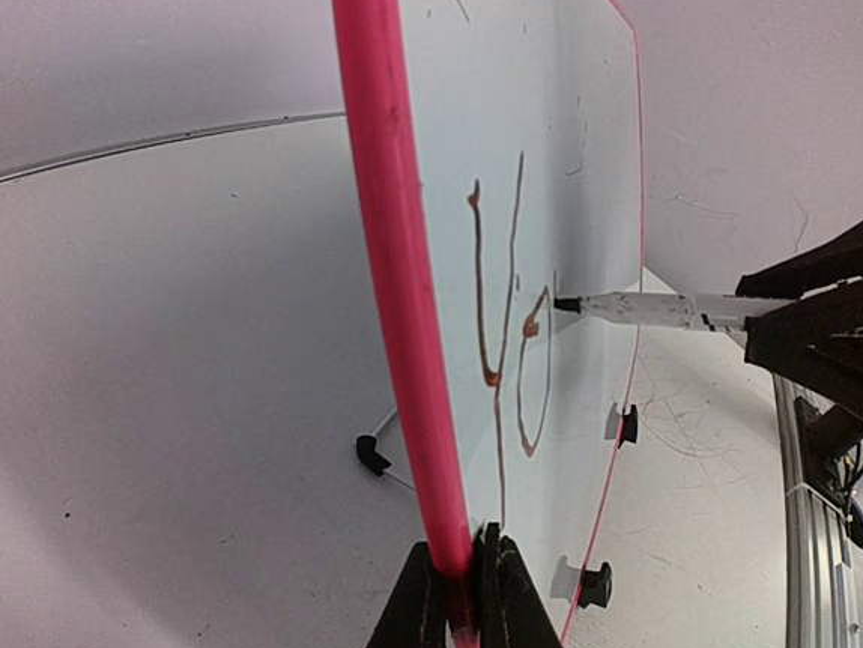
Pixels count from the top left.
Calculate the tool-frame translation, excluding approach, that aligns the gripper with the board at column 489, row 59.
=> Right: 0.3 cm, up: 8.9 cm.
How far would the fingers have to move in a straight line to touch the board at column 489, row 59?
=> 9.5 cm.
